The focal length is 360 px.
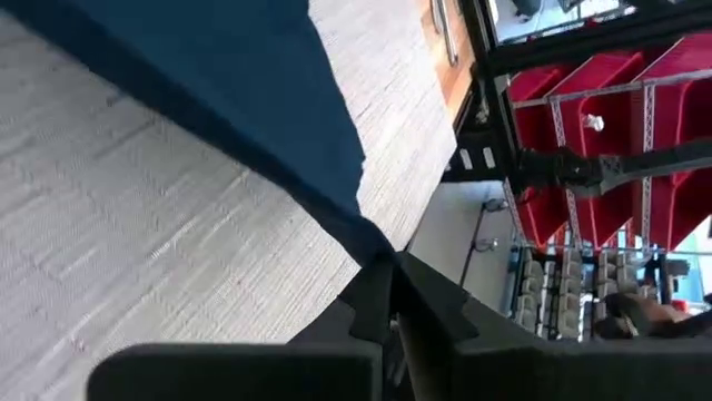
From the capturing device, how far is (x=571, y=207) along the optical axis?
6.940ft

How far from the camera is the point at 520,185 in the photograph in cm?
68.3

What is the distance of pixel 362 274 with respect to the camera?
0.086 m

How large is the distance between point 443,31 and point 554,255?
2.916 meters

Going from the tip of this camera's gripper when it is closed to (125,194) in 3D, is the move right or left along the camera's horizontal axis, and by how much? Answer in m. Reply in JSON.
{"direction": "left", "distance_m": 0.119}

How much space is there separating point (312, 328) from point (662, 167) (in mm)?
676

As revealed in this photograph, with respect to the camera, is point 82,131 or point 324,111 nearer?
point 82,131

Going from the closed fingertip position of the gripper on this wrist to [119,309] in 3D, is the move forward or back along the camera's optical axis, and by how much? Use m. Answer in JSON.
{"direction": "forward", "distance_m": 0.054}

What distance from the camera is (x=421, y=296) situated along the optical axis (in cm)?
7.5

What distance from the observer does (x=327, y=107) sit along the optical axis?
0.275 metres

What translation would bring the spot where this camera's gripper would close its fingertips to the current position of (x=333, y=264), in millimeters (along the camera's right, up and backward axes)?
(-31, -29, -178)

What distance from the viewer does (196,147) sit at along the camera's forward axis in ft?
0.639

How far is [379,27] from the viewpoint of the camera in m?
0.346

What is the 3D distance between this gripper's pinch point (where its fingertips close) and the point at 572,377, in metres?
0.075

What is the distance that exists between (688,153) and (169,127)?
2.218 feet

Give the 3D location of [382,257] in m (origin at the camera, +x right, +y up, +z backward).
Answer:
(0.006, -0.015, -0.098)

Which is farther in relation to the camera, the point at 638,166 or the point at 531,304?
the point at 531,304

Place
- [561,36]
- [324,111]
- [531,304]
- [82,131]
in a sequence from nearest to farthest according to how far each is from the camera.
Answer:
1. [82,131]
2. [324,111]
3. [561,36]
4. [531,304]

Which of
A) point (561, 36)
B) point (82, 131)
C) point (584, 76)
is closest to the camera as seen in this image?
point (82, 131)

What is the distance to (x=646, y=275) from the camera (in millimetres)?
2313

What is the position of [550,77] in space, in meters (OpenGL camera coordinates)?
(0.904, 0.599, -1.691)

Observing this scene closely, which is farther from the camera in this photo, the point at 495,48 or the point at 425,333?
the point at 495,48

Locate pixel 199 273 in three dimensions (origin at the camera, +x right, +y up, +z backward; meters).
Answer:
(-0.087, -0.038, -0.196)

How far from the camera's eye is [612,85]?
1.470 metres

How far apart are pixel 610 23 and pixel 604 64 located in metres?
1.445

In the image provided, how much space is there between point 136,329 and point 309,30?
217 mm

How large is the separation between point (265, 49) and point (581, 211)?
226.7 cm
